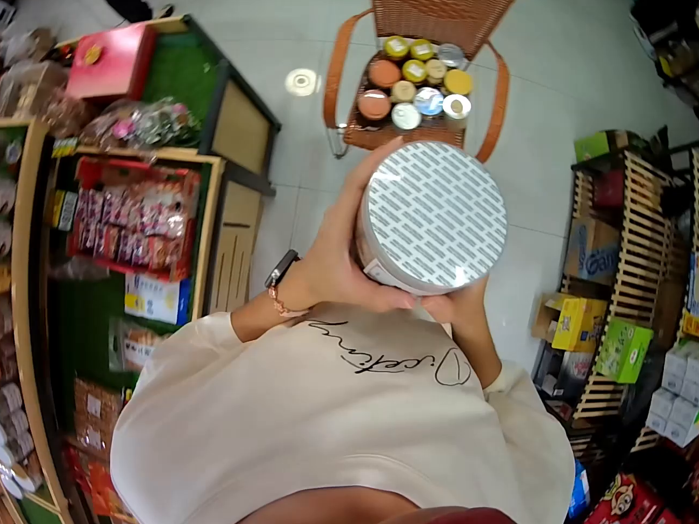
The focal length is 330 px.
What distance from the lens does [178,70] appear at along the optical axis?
0.887 m

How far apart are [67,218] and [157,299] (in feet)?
1.240

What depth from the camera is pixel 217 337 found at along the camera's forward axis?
36.7 cm

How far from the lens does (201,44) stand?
87.7 cm

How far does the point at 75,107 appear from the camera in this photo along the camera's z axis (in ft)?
2.416

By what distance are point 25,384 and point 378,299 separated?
873 millimetres

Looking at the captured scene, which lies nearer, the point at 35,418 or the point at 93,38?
the point at 35,418

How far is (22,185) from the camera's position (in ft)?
1.409

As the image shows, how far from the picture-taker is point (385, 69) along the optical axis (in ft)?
2.987

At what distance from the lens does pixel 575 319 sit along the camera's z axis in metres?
1.217

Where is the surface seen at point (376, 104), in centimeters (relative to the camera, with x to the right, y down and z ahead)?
(9.5, -47.4, 92.6)

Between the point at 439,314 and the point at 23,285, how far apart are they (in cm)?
82.0

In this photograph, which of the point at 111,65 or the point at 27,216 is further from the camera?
the point at 111,65

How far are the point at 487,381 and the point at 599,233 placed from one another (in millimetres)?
1396

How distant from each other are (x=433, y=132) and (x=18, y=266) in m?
1.242

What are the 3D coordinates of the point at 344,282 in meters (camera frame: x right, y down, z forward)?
(-0.004, 0.015, 0.250)

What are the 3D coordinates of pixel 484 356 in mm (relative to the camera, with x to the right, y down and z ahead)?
(153, 104, 338)

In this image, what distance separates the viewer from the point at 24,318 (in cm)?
47.6

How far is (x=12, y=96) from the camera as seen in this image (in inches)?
30.04

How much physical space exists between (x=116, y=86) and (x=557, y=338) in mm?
1995
